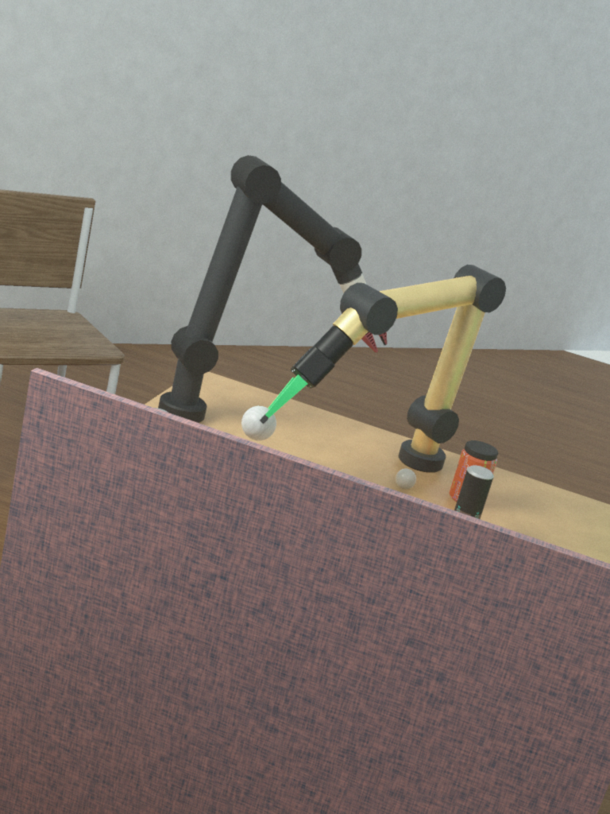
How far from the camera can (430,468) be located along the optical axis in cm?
245.2

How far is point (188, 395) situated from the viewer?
239.1 cm

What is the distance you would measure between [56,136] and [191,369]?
2.439 metres

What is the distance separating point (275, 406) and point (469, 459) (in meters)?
0.445

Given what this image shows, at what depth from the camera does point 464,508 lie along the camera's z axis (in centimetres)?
217.9

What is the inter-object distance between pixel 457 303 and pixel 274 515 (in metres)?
0.706

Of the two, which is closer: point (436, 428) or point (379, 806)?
point (379, 806)

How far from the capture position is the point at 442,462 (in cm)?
246.5

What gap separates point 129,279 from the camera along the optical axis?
193.13 inches

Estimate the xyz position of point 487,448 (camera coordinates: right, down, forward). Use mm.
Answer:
(374, 86, 2326)

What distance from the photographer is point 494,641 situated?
1.787 metres

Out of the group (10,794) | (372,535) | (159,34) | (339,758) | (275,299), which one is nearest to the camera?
(372,535)

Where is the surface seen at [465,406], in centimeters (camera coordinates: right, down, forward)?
(75.4, -0.2, 531.2)

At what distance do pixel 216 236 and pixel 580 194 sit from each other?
2.255 m

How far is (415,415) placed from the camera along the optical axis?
2.452 meters

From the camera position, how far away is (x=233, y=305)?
5261 mm

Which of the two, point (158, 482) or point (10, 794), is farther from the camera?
point (10, 794)
